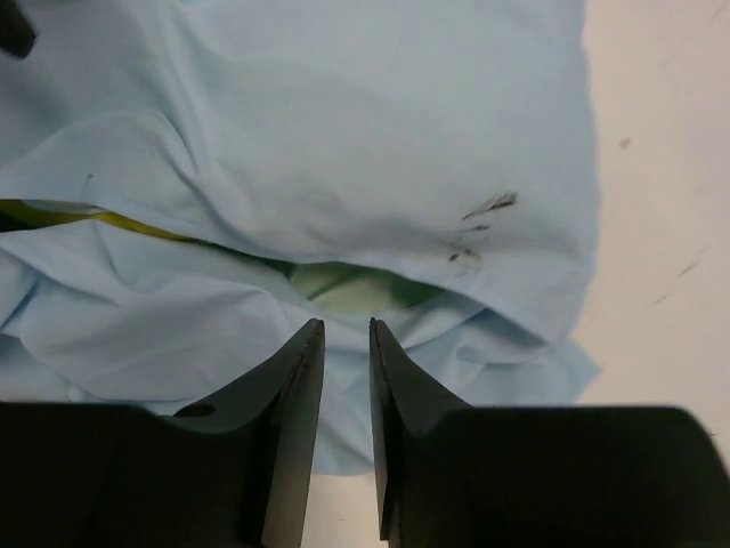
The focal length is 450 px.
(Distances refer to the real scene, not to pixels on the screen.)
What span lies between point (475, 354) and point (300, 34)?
21.3cm

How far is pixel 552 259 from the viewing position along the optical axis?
26.5 centimetres

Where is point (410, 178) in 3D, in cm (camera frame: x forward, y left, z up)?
(24.6, -2.5, 5.7)

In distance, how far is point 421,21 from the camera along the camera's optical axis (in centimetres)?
26.1

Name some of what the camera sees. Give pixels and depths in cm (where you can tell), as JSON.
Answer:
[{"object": "pillow", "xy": [138, 218]}, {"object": "pillowcase", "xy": [343, 137], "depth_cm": 24.3}]

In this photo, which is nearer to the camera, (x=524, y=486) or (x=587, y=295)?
(x=524, y=486)

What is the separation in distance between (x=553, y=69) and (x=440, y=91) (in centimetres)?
8.0

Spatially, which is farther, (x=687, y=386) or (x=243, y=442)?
(x=687, y=386)

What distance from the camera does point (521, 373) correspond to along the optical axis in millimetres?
313

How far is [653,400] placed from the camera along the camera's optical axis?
0.328 metres

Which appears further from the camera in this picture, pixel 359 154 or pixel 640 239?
pixel 640 239

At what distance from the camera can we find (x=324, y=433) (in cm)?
29.4

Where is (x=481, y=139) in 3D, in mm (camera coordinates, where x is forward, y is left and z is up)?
(254, -66, 81)

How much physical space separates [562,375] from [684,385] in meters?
0.098

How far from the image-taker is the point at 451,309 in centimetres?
28.3

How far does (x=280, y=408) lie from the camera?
0.288 feet

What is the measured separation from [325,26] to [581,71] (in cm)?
16.3

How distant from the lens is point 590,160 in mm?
278
